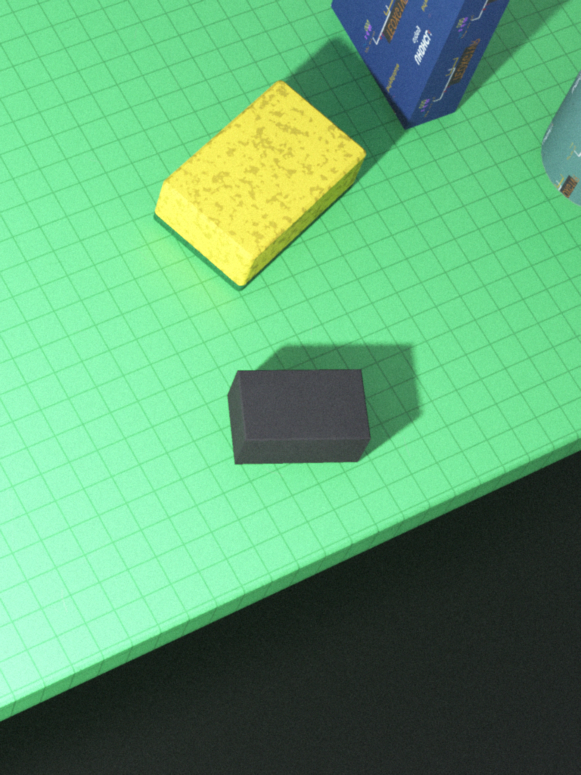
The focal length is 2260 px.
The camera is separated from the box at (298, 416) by 1.21 m.
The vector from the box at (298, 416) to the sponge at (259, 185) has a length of 0.14 m.
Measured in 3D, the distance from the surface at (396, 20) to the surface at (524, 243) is 0.15 m.
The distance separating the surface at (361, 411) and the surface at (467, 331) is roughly 0.11 m.
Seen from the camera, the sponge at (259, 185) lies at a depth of 1.26 m.
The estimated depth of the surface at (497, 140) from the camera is 1.36 m.
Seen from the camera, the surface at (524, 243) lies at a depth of 1.33 m.
